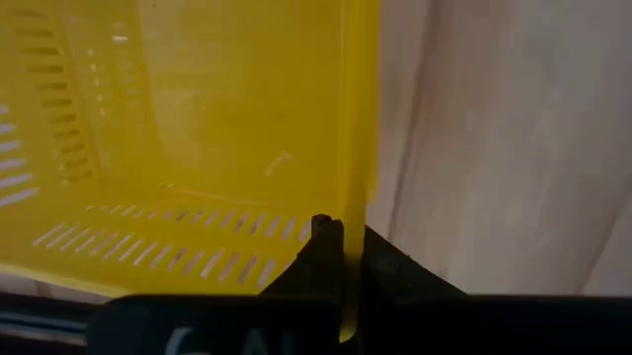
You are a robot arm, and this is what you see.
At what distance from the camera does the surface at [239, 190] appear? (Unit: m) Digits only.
0.210
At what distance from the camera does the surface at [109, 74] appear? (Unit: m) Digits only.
0.199
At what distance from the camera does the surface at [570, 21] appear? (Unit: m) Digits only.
0.161
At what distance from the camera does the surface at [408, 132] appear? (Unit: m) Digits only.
0.190
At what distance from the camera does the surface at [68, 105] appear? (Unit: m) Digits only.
0.197
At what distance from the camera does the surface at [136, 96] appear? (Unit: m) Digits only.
0.201
